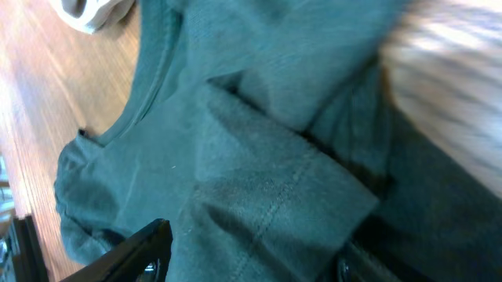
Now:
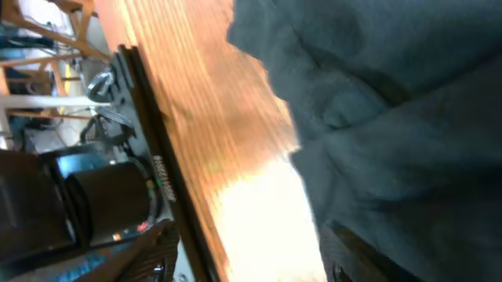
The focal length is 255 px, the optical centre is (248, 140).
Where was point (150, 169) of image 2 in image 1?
out of view
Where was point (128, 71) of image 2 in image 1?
[17, 239]
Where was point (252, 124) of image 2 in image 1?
hidden
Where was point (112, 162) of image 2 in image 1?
out of view
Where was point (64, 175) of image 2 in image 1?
out of view
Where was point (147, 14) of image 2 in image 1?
[35, 190]
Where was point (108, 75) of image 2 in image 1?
[2, 246]
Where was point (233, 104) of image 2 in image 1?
hidden
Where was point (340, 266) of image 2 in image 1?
on the gripper
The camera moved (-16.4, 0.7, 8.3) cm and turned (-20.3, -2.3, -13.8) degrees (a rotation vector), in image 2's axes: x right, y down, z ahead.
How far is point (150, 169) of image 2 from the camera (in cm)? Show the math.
Match in image 1: out of view, so can't triangulate
Depth by eye ≈ 23.7 cm
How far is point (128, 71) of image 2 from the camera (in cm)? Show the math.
Match in image 1: (17, 239)
Lens distortion: small
Corrected for the turn = (17, 239) rotated by (20.3, 2.3, 13.8) degrees = (37, 92)
Disparity in x = 37 − 128 = -91 px
Pixels from centre = 37 − 248 = -211 px
Depth = (focal length × move right − pixels from centre × move ahead) / disparity = (255 × (-16.4) − (-211) × 8.3) / (-91) = (-4182 − (-1751.3)) / (-91) = -2430.7 / (-91) = 26.7 cm
